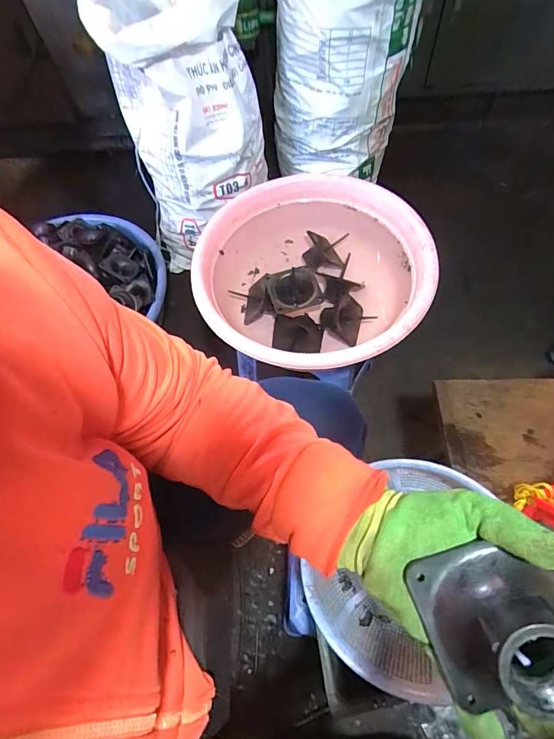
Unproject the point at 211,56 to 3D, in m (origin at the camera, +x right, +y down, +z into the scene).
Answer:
(-0.170, -0.813, 1.024)

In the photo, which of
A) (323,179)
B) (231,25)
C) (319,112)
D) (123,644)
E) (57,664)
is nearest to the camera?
(57,664)

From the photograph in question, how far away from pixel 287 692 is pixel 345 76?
5.261 ft

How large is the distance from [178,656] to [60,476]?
22.1 centimetres

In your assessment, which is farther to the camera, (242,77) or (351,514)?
(242,77)

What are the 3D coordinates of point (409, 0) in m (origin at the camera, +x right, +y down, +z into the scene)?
(0.358, -0.997, 1.061)

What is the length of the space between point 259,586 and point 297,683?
21.2 centimetres

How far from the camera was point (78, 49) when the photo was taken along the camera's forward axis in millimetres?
1342

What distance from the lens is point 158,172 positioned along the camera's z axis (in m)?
1.227

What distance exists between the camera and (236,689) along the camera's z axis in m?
0.905

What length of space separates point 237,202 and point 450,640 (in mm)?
798

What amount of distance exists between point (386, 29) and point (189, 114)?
59.1 cm

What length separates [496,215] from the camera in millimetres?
1496

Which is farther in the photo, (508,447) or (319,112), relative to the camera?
(319,112)

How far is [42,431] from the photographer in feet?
0.560

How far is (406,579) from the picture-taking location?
0.821 ft

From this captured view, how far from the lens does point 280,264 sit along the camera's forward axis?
32.81 inches

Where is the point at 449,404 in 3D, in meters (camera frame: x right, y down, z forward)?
(0.310, 0.063, 0.717)

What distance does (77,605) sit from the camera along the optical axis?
0.187 metres

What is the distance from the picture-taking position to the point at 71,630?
0.599 feet

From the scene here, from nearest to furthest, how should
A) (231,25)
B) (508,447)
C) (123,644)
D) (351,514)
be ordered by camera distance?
1. (123,644)
2. (351,514)
3. (508,447)
4. (231,25)

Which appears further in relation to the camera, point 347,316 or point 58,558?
point 347,316

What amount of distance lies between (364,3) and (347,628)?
1371 mm
